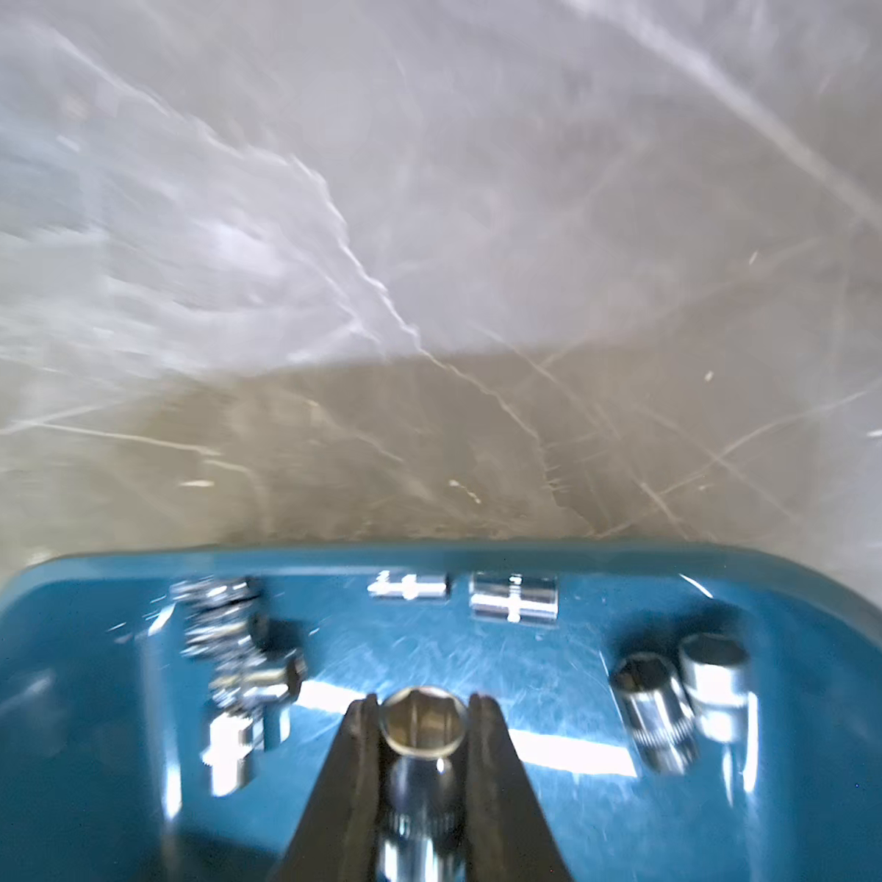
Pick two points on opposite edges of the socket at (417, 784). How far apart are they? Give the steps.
Actual span: about 1.2 cm
Opposite edges: (384, 784), (462, 784)
Span in the image = 462 - 384 = 78 px
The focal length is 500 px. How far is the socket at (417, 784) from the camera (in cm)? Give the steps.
Depth = focal length * actual span / span in the image = 500 * 1.2 / 78 = 7.7 cm
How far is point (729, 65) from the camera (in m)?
0.151
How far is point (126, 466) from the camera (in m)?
0.204
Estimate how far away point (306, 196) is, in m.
0.183
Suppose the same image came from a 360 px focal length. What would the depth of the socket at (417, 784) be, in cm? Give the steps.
Depth = focal length * actual span / span in the image = 360 * 1.2 / 78 = 5.5 cm
